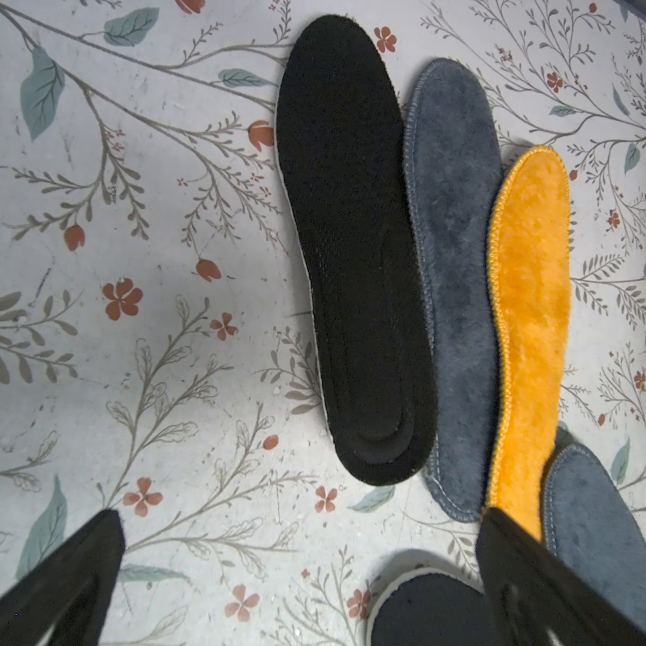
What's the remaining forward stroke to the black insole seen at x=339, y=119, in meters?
I'd say 0.166 meters.
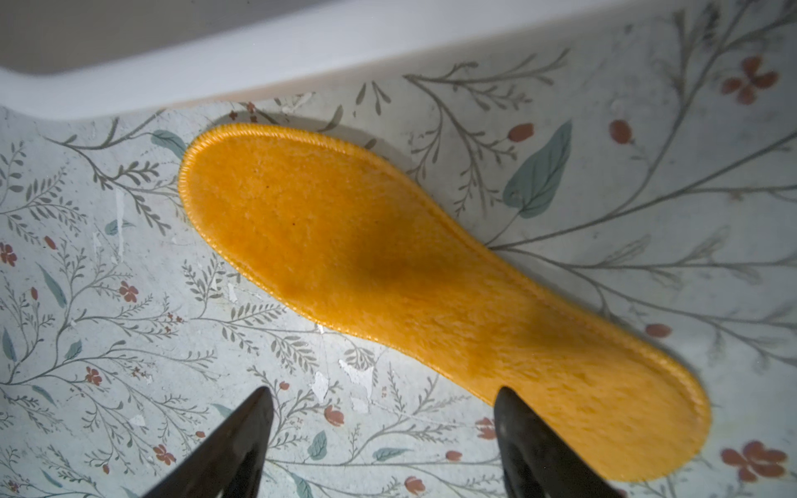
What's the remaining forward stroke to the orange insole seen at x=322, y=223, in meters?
I'd say 0.051 meters.
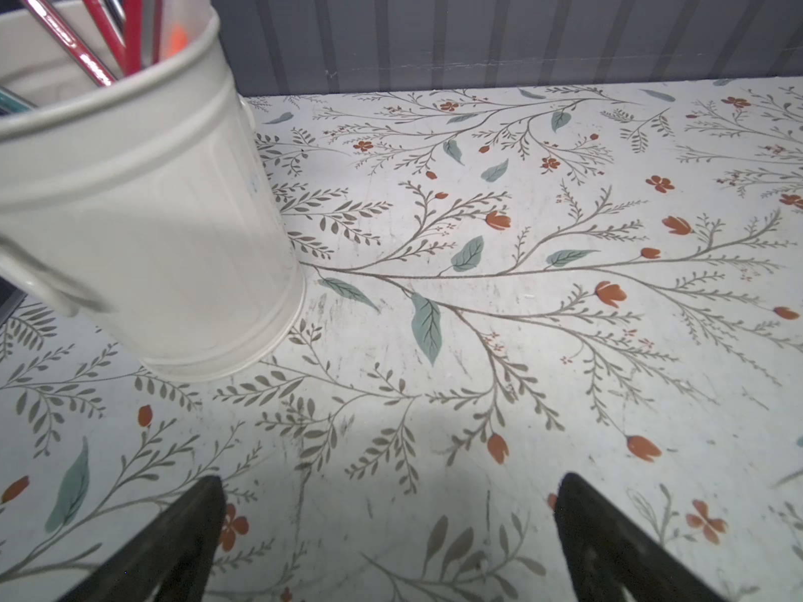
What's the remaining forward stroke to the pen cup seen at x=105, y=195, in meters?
I'd say 0.031 meters.
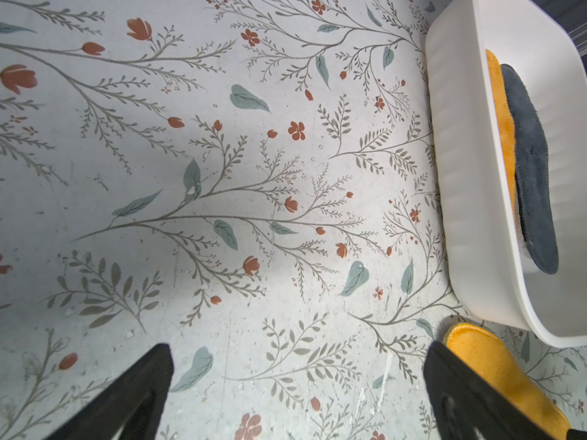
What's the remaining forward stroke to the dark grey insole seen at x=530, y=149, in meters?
I'd say 0.254 meters.
